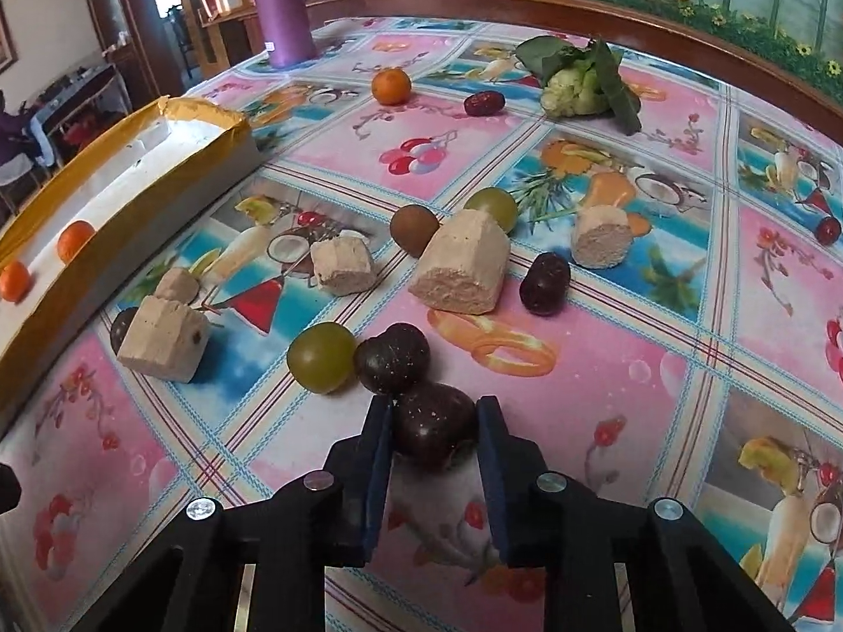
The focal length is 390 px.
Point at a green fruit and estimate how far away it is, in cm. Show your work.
Location: (320, 357)
Opposite edges: (319, 394), (323, 322)
Apparent size = sqrt((323 - 319)**2 + (394 - 322)**2) = 72 px
True size ~ 2.5 cm
Distance = focal length * true size / apparent size = 390 * 2.5 / 72 = 13.5 cm
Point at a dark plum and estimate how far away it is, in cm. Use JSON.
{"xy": [431, 414], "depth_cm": 11.0}
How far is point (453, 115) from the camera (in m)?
0.266
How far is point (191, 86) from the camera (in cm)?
300.0
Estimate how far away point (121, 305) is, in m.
0.177
